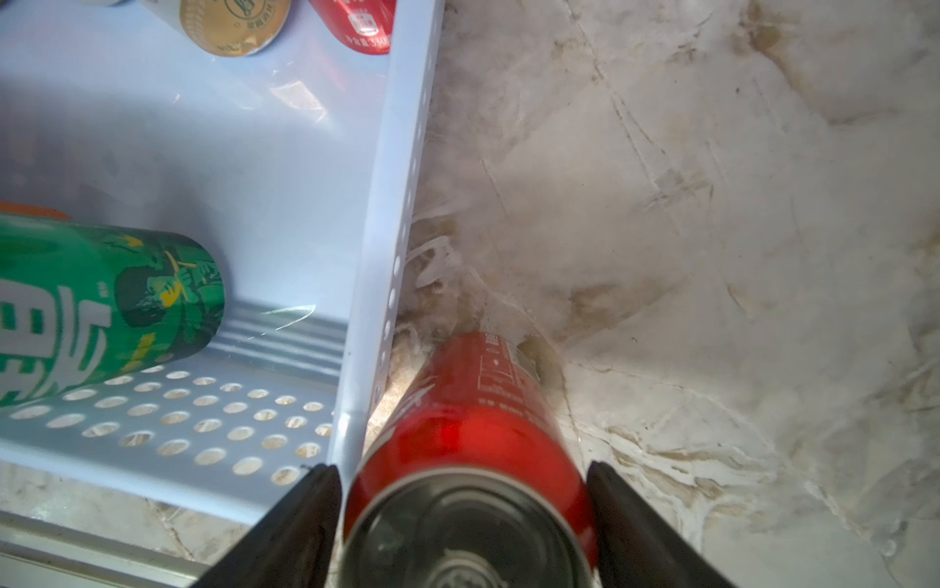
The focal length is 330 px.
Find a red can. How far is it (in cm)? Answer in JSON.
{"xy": [468, 505], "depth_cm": 7.0}
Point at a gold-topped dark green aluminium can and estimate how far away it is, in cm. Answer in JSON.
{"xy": [112, 297], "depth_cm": 12.6}
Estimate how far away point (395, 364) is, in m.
0.18
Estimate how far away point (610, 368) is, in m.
0.18
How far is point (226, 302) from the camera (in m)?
0.19
